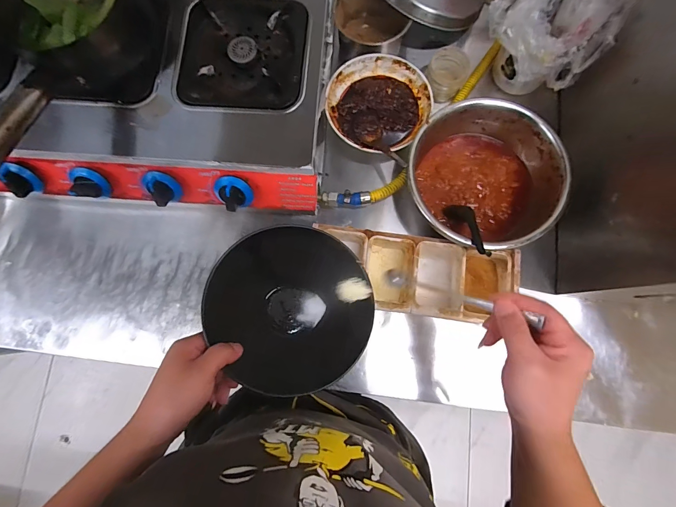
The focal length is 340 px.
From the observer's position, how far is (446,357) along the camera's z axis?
76.3 cm

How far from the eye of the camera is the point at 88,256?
57.8 centimetres

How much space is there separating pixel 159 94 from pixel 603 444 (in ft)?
5.417

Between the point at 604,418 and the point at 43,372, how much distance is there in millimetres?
1614

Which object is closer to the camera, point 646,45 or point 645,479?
point 646,45

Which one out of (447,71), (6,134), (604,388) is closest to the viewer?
(6,134)

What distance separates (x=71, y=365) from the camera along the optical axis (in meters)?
1.242

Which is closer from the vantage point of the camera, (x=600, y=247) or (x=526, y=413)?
(x=526, y=413)

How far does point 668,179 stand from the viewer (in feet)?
1.233

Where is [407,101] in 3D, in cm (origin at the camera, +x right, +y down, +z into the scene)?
(11.7, -25.5, 56.8)

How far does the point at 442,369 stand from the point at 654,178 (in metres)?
0.515

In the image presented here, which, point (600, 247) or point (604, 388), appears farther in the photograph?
point (604, 388)

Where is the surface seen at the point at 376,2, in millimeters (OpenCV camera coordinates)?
(68, -443, 596)

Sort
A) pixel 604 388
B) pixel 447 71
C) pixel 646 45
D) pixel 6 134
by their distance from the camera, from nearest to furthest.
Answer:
pixel 6 134, pixel 646 45, pixel 604 388, pixel 447 71

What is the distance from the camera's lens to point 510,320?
1.002 ft

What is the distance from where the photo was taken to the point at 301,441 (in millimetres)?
296

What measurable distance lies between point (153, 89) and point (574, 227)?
2.198 feet

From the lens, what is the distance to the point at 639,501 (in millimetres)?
1168

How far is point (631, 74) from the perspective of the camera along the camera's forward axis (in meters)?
0.436

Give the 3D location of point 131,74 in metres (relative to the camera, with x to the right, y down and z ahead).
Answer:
(-0.288, -0.250, 0.471)

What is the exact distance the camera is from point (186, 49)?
509 millimetres

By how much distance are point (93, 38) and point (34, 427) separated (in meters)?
1.399

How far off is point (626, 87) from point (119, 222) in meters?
0.791
